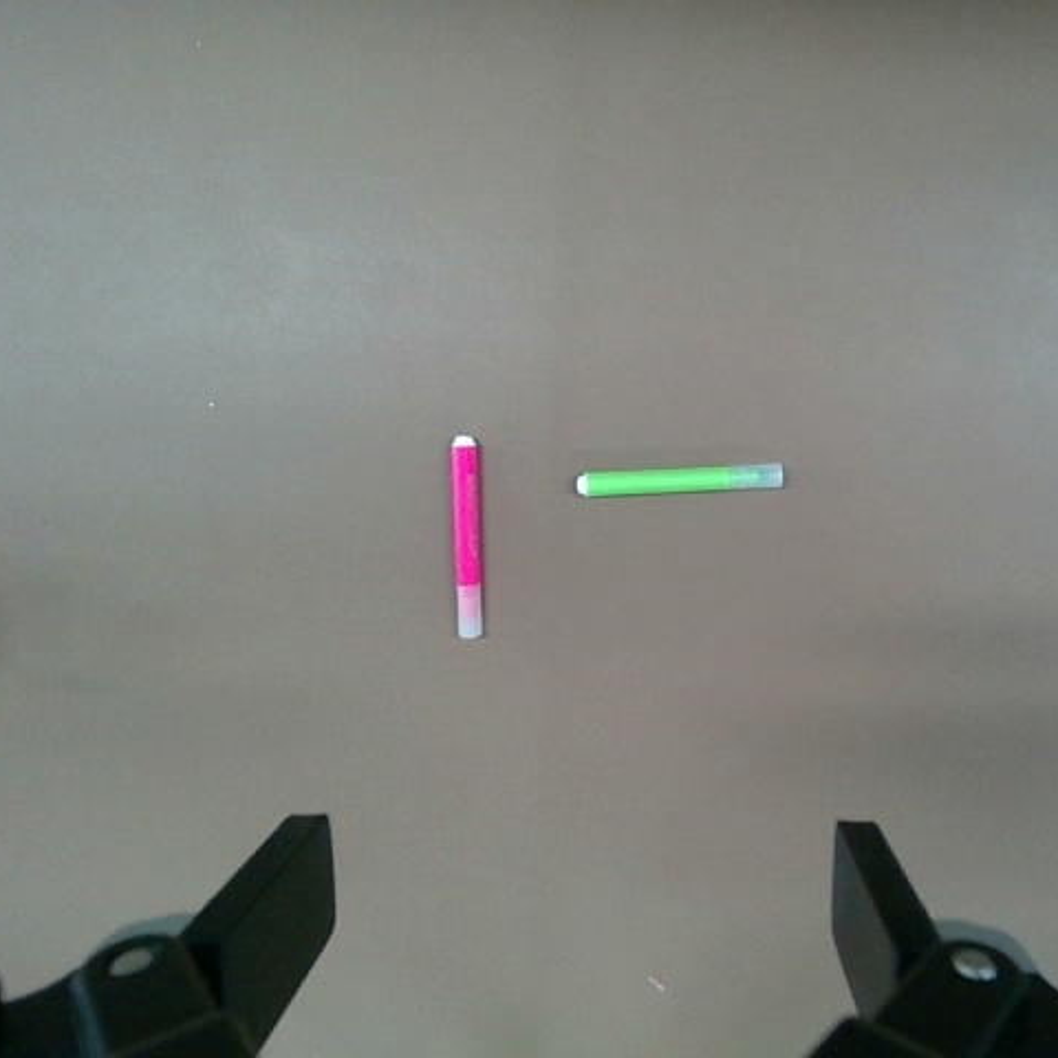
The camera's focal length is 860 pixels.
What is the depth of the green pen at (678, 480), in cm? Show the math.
Physical span ≈ 13.5 cm
Edges: (576, 485), (783, 475)
Span in the image = √((783 - 576)² + (485 - 475)²) = 207 px
Depth = focal length × physical span / span in the image = 860 × 13.5 / 207 = 56.1 cm
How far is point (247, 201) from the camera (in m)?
0.536
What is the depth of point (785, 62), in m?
0.523
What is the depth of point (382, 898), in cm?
60.4
